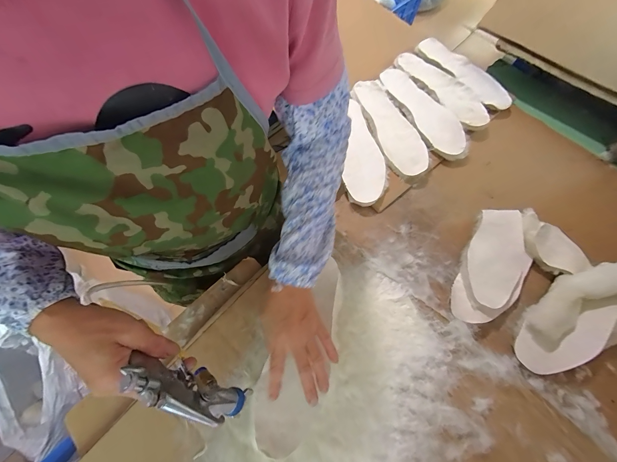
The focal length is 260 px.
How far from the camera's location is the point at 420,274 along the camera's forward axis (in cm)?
48.8

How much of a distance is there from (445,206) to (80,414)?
0.73m

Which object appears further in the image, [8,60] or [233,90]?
[233,90]

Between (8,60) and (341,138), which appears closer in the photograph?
(8,60)

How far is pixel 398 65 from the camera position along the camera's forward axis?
65.0 centimetres

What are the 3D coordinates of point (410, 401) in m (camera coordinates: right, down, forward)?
(0.150, 0.250, 0.382)

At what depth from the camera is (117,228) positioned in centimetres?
23.5

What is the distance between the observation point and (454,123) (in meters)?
0.59

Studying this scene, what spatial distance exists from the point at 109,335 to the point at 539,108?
98.1cm

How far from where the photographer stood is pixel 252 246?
50.9cm

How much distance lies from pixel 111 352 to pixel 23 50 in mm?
231

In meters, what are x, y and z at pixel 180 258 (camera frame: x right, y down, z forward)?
(-0.187, 0.040, 0.381)

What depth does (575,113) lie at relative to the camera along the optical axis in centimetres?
64.2

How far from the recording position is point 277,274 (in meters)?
0.32

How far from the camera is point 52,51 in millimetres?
134

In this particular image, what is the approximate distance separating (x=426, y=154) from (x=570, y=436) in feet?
1.66

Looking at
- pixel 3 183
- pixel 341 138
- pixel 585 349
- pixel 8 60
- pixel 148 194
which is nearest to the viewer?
pixel 8 60

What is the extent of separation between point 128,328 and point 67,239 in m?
0.10

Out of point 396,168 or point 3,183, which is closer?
point 3,183

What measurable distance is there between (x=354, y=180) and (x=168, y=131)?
0.40 m

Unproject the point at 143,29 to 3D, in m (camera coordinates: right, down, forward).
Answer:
(-0.092, -0.113, 0.145)

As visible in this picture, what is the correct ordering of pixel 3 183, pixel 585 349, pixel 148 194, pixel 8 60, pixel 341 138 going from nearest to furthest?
pixel 8 60
pixel 3 183
pixel 148 194
pixel 341 138
pixel 585 349

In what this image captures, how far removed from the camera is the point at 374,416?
37.0cm
